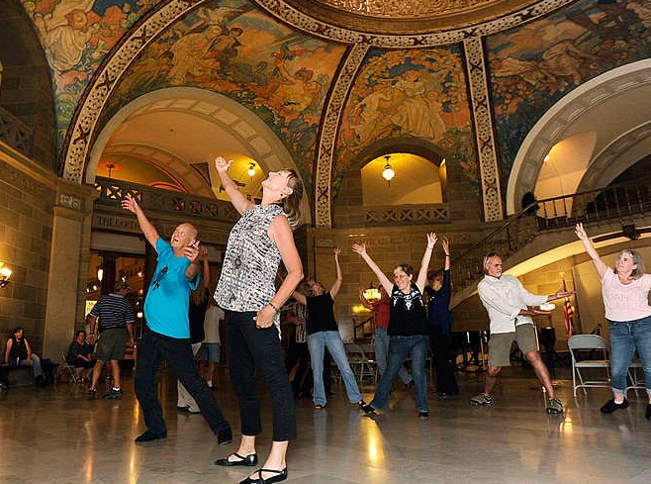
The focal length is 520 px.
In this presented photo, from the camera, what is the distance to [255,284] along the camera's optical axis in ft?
8.44

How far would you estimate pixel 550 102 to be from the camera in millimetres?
13074

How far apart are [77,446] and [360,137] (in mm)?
12335

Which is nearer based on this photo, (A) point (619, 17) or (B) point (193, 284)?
(B) point (193, 284)

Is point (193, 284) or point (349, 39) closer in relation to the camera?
point (193, 284)

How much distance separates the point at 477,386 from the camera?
7541 mm

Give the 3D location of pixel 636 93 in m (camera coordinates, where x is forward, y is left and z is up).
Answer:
(12.94, -7.79, 3.72)

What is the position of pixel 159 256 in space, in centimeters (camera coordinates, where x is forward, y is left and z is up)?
(357, 113, -10)

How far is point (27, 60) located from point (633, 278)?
10.0 m

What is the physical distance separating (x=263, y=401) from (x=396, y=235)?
906cm

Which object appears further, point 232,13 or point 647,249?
point 647,249

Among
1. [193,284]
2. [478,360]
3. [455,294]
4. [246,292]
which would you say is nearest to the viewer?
[246,292]

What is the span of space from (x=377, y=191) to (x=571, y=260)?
681cm

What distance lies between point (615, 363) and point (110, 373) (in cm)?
1129

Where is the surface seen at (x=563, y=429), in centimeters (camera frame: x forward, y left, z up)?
(360, -163, -127)

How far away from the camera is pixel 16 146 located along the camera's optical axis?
8835mm

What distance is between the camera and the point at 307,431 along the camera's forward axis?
12.5 feet

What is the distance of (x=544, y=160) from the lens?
15.3 meters

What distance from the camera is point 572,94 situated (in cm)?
1280

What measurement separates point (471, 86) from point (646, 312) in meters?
9.95

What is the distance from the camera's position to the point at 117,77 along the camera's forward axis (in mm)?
10112

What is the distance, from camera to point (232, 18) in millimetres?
10602

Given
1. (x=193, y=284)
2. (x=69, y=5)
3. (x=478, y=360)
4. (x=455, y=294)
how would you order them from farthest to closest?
(x=455, y=294) > (x=478, y=360) > (x=69, y=5) > (x=193, y=284)
